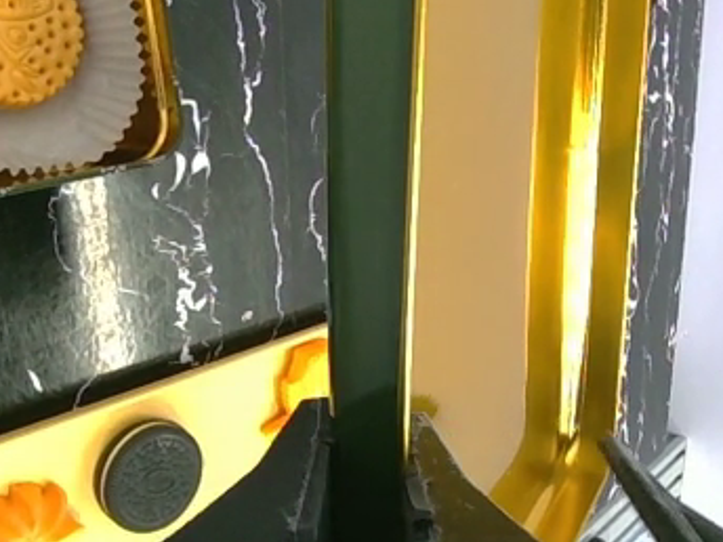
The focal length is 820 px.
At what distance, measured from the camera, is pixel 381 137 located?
110 millimetres

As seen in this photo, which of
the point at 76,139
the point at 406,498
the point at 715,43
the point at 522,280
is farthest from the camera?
the point at 715,43

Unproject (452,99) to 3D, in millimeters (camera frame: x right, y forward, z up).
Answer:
(20, 181, 37)

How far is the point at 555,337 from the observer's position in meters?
0.26

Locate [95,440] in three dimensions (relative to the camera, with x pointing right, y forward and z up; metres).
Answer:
(-0.104, 0.319, -0.066)

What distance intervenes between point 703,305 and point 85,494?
68.9 centimetres

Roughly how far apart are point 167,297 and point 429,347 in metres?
0.18

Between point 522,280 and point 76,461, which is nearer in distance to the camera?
point 522,280

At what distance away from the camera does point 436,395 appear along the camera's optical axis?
0.19m

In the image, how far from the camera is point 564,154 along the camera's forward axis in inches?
9.88

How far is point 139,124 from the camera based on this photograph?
275 mm

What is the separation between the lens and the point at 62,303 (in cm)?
30.4

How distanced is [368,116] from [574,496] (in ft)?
0.65

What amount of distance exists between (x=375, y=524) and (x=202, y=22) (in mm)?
263

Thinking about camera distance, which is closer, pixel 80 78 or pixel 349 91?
pixel 349 91

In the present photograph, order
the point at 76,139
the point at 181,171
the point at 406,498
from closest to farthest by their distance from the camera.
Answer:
the point at 406,498 → the point at 76,139 → the point at 181,171

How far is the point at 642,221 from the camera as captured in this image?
700 mm

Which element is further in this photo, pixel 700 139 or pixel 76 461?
pixel 700 139

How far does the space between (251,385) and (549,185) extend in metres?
0.18

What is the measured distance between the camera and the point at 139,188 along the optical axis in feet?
1.06

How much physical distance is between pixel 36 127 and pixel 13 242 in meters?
0.05

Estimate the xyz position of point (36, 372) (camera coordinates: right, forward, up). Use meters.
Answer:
(-0.119, 0.301, -0.038)

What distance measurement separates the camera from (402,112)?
0.11 metres
